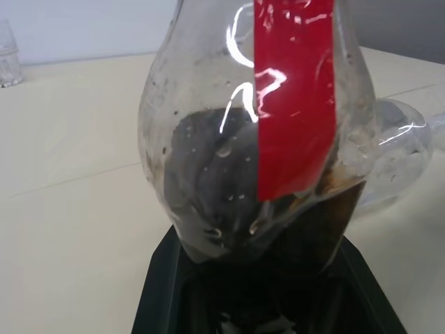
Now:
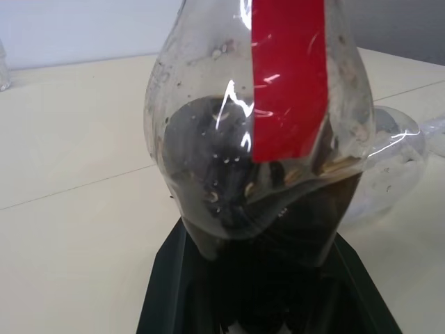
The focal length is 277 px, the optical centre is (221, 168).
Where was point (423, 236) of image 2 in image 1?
[427, 225]
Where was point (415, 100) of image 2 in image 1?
[420, 98]
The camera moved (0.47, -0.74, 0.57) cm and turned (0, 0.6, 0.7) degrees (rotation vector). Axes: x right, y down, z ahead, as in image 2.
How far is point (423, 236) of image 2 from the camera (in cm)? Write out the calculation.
Match in image 1: (427, 225)
Lens distortion: too large to triangulate
Depth ≈ 16.7 cm
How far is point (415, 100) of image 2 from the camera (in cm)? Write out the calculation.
Match in image 1: (420, 98)
Lens distortion: too large to triangulate
Depth ≈ 36.1 cm
